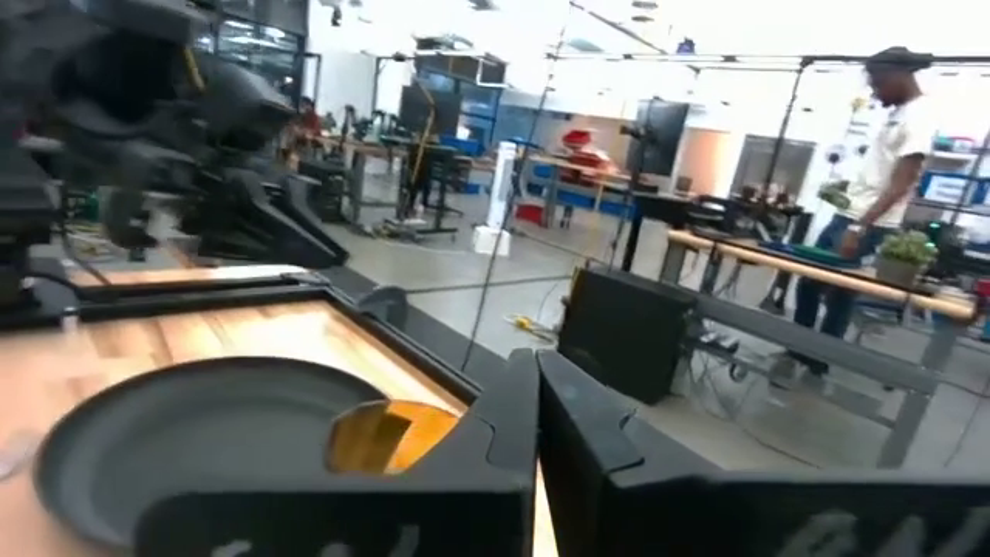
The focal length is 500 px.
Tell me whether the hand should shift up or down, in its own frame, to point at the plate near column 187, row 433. down
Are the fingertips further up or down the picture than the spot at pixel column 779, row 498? up
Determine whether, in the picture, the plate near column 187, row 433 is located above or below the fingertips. below
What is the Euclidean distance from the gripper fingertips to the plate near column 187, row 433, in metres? 0.422 m
